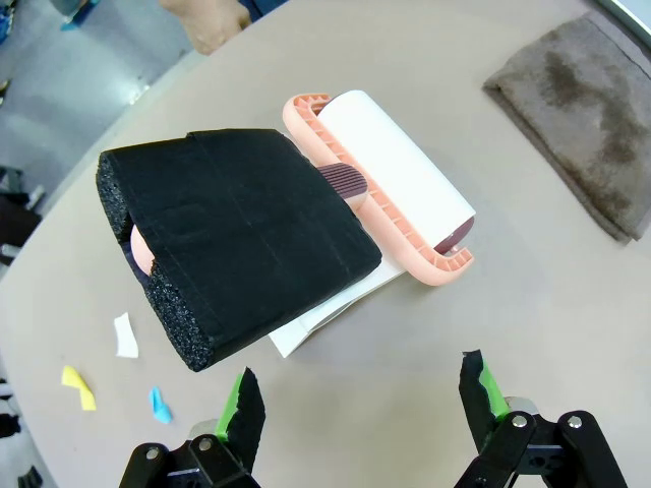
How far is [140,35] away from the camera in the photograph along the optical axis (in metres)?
1.483

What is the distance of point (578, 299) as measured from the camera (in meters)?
0.209

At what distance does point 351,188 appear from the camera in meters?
0.172

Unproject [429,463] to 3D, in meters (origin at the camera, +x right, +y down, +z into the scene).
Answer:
(0.070, 0.142, 0.211)

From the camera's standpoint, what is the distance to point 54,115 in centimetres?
153.2

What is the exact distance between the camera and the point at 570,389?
0.200m

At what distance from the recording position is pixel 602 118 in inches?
8.39

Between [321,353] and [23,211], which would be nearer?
[321,353]

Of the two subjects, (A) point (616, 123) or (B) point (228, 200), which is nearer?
(B) point (228, 200)

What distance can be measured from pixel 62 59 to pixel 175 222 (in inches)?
93.71

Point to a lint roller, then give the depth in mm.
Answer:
(397, 178), 187 mm

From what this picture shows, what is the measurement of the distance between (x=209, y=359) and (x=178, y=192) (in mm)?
54

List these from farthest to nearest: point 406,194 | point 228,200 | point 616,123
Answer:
1. point 616,123
2. point 406,194
3. point 228,200

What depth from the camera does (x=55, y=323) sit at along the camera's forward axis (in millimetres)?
289

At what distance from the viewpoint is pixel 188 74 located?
0.988 feet

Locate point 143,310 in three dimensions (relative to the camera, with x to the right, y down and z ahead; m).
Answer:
(-0.145, 0.049, 0.269)

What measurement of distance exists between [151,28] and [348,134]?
1872 millimetres

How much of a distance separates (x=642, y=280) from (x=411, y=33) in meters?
0.268
